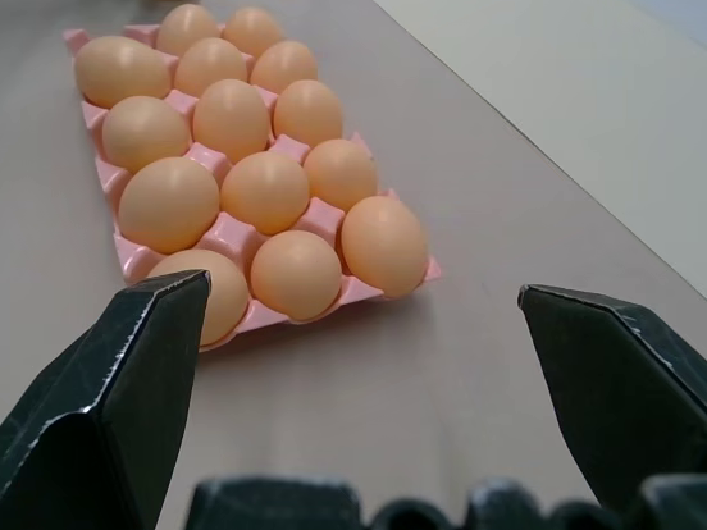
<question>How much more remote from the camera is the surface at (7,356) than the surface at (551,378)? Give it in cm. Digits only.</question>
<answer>10.6</answer>
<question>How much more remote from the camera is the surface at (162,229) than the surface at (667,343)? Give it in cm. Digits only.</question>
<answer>14.0</answer>
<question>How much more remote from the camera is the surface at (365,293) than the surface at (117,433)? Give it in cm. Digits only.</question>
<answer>16.2</answer>
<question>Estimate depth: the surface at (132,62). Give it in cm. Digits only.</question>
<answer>25.7</answer>
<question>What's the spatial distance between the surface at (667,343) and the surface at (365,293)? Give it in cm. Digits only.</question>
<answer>15.5</answer>
